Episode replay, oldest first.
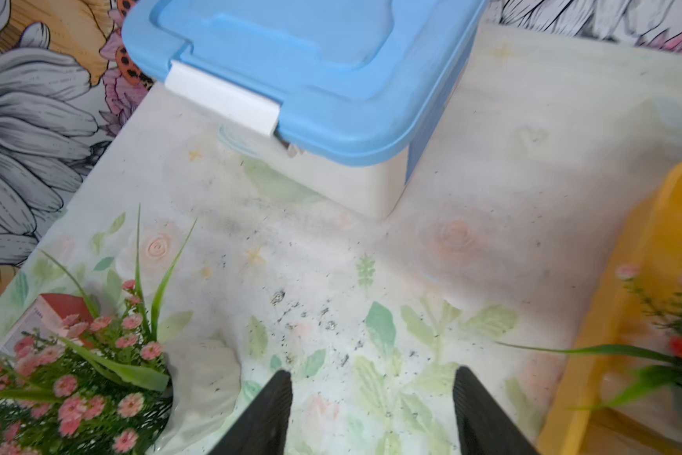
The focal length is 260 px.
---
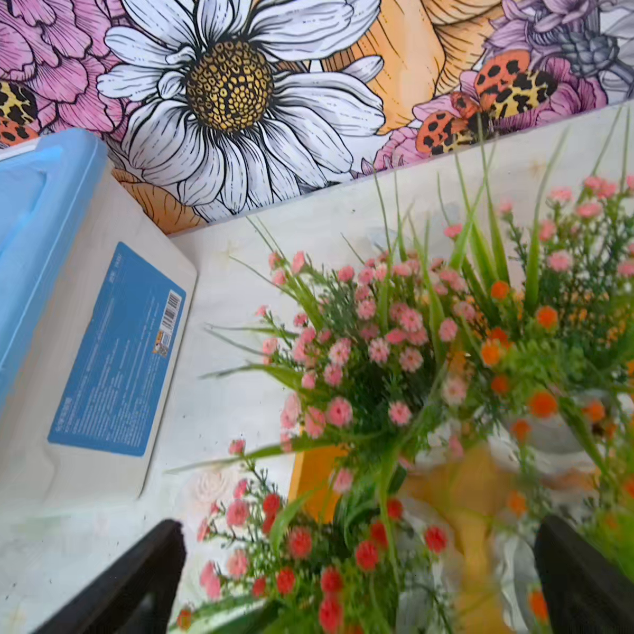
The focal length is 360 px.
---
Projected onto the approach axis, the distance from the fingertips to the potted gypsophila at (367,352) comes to 9.5 centimetres.
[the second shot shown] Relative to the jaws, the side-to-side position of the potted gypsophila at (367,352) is 0.5 centimetres right.
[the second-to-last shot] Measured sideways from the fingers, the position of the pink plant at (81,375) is 17.9 centimetres left.
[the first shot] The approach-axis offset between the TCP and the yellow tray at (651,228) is 12.7 centimetres.
